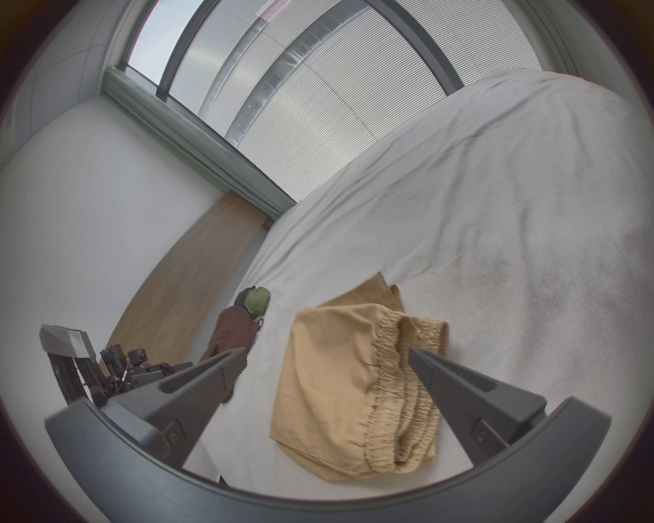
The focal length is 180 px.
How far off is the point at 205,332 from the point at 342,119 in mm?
1510

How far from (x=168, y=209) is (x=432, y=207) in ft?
4.796

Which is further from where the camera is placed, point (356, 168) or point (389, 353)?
point (356, 168)

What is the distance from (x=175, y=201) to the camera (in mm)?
986

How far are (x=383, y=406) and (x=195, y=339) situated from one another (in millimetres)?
1031

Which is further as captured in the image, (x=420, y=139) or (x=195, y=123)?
(x=195, y=123)

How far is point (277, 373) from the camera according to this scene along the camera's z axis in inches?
12.80

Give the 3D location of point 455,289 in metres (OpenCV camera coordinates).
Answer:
(0.154, 0.032, 0.181)

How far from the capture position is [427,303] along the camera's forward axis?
200 millimetres

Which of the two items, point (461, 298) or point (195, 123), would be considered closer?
point (461, 298)

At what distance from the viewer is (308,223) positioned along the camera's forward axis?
2.458ft

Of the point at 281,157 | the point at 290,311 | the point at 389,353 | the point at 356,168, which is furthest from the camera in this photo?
the point at 281,157

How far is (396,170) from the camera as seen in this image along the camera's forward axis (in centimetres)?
47.7

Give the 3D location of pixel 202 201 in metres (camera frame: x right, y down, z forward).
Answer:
(-0.958, -0.470, 1.152)

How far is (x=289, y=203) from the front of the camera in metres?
1.365

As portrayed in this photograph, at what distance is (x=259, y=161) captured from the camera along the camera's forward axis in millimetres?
1219

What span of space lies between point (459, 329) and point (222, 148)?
5.087ft

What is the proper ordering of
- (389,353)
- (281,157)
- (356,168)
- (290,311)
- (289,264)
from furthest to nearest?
(281,157)
(356,168)
(289,264)
(290,311)
(389,353)

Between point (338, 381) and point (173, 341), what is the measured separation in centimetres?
96.0

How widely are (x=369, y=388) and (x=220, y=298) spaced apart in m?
1.060

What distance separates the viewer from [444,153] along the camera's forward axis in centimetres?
34.8

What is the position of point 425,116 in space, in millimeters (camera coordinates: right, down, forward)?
(459, -678, 609)

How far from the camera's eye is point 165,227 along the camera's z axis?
0.887 meters
